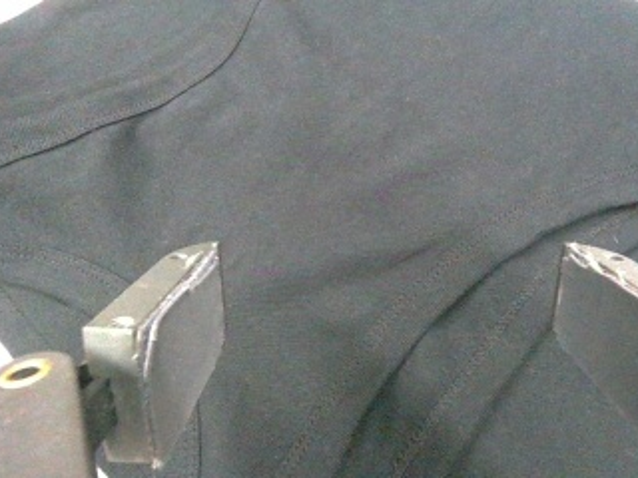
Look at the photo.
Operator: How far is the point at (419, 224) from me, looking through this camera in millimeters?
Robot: 180
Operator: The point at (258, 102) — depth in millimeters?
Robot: 209
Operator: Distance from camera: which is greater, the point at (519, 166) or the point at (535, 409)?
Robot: point at (519, 166)
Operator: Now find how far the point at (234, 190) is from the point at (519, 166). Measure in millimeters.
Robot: 127
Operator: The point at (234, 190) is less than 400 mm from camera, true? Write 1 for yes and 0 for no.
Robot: 1
